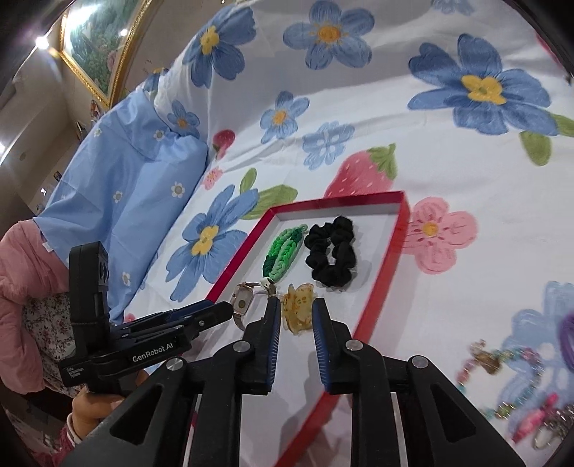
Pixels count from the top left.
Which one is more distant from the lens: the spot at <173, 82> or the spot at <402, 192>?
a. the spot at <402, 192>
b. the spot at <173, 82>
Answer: b
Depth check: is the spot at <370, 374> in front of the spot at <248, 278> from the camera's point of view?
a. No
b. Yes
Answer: b
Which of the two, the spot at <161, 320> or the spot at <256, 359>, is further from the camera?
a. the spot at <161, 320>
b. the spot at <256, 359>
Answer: a
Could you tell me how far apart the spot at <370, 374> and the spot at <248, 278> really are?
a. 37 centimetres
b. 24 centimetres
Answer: b
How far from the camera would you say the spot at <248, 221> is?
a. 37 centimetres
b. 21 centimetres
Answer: a
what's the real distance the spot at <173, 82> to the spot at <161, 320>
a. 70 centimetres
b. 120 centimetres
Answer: a
